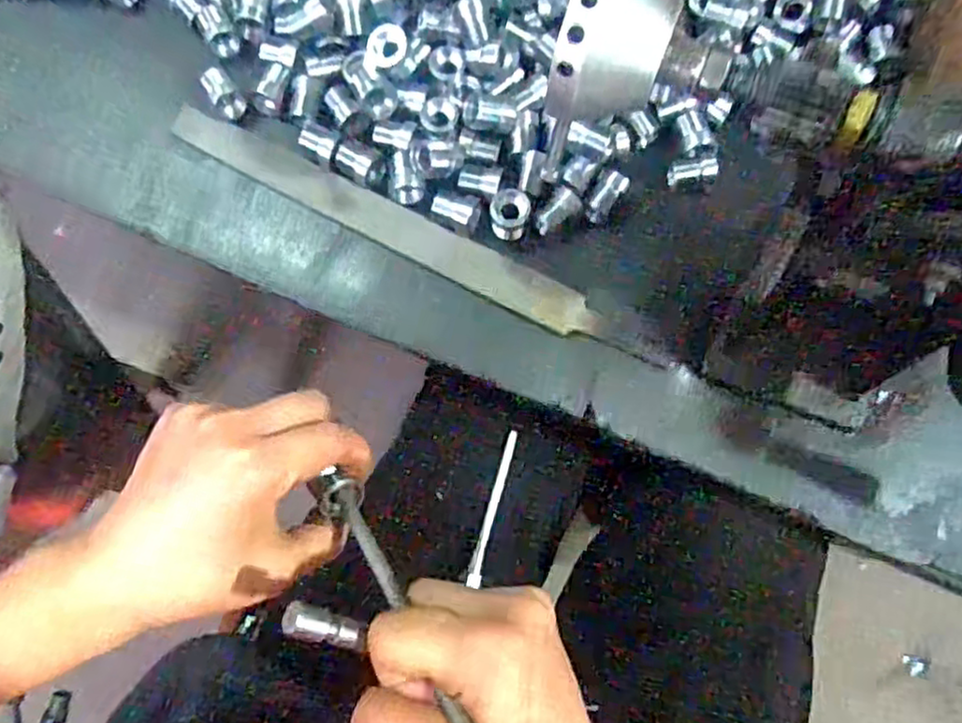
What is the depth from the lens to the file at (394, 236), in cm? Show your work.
Opposite edges: (172, 120), (676, 364)
Physical span parallel to the image plane ≈ 29.9 cm
Span in pixels = √((676 − 172)² + (364 − 120)²) = 560 px
Focal length ≈ 700 px
Distance from the camera = focal length × physical span ÷ span in pixels = 700 × 29.9 ÷ 560 = 37.4 cm
